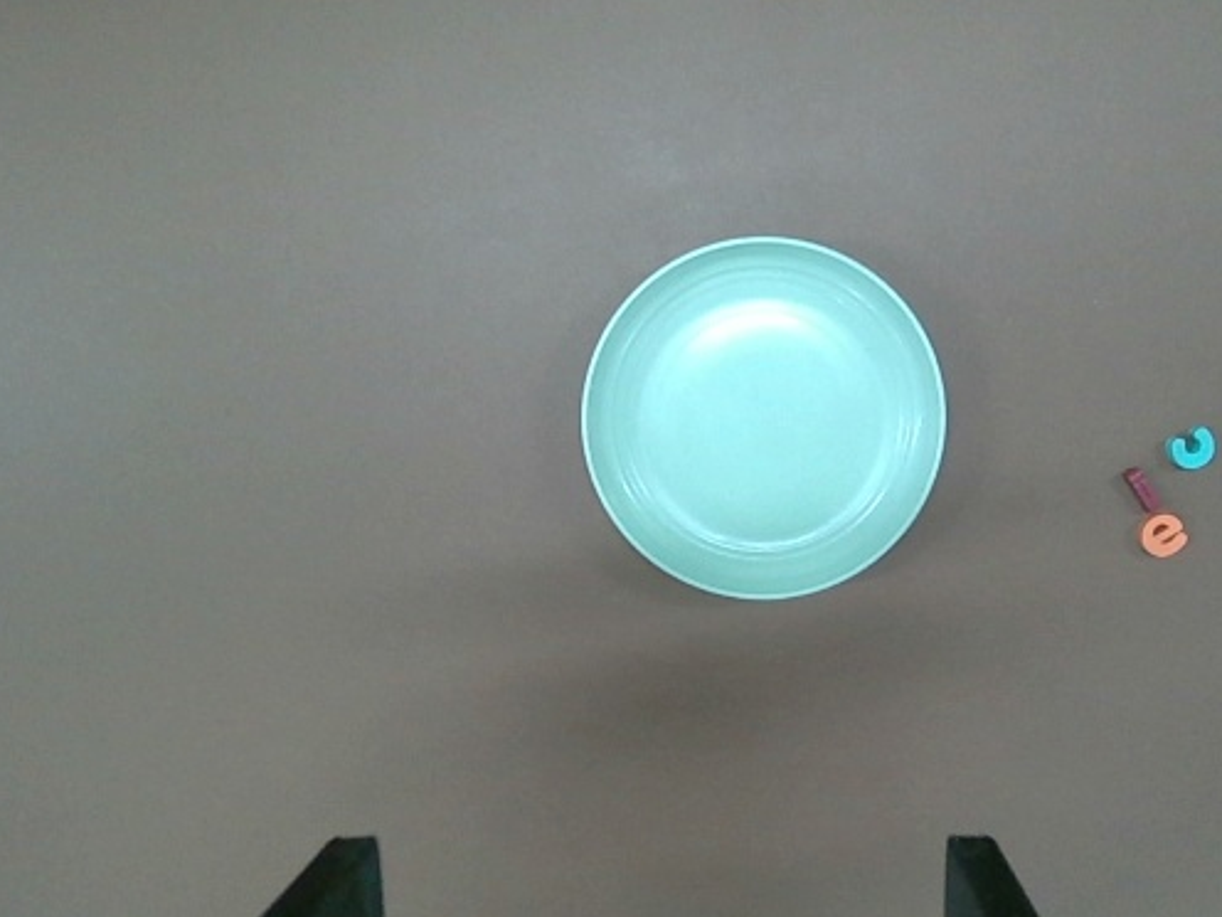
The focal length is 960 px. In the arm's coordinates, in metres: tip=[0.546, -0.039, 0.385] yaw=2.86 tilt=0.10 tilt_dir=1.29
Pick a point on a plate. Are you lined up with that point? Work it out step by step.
Plate: pixel (764, 388)
Spot straight below the gripper: (708, 477)
Gap right in the picture ≈ 0.033 m
Gap up in the picture ≈ 0.049 m
Picture right, in the arm's axes = (cos(yaw), sin(yaw)) = (cos(2.86), sin(2.86)) = (-0.961, 0.278)
Picture up, in the arm's axes = (-sin(yaw), cos(yaw)) = (-0.278, -0.961)
Move = gap right × picture right + gap up × picture up = 0.033 × (-0.961, 0.278) + 0.049 × (-0.278, -0.961) = (-0.045, -0.038) m
Goal = tip + move = (0.546, -0.039) + (-0.045, -0.038) = (0.501, -0.077) m
Length of the move = √((-0.045)² + (-0.038)²) = 0.059 m
Lined up (within 0.02 m)? 0.059 ≥ 0.02, so no
